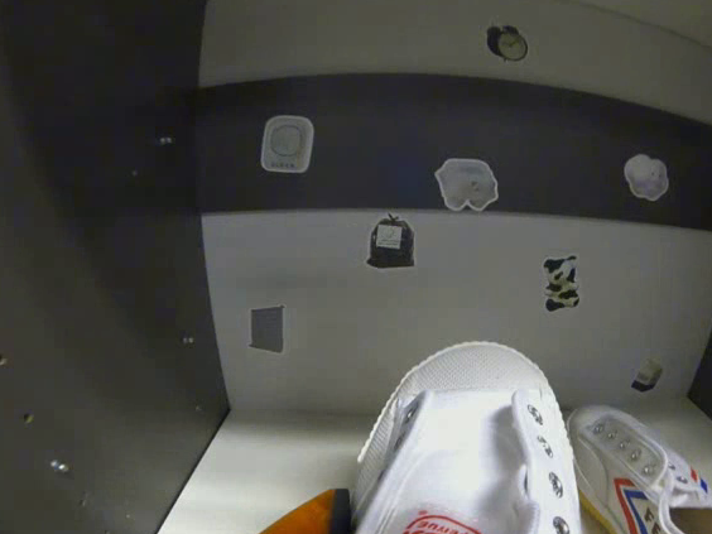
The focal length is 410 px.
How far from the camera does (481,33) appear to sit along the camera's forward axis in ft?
0.837

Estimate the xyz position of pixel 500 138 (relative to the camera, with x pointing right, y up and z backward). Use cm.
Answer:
(10.8, 11.2, -27.7)

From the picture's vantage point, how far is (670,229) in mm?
280

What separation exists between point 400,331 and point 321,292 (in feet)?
0.242

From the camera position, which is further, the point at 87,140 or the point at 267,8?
the point at 267,8

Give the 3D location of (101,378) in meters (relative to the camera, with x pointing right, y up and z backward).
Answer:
(-0.130, -0.061, -0.168)

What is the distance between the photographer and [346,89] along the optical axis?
27.5 centimetres

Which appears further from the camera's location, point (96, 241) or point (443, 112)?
point (443, 112)

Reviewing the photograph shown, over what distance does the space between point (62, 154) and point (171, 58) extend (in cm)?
13.7

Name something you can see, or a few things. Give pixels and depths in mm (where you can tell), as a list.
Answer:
- pale shelf (256, 468): 268 mm
- white shoe (452, 462)

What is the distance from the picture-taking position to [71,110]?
0.456 ft

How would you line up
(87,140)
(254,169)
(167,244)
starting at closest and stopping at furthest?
(87,140)
(167,244)
(254,169)

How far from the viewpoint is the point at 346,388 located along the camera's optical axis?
1.113 feet

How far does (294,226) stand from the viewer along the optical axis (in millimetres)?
305

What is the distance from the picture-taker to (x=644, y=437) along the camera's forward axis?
7.46 inches

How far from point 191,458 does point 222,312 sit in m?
0.140

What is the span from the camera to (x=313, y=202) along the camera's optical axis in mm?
299

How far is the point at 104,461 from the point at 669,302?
0.458 m
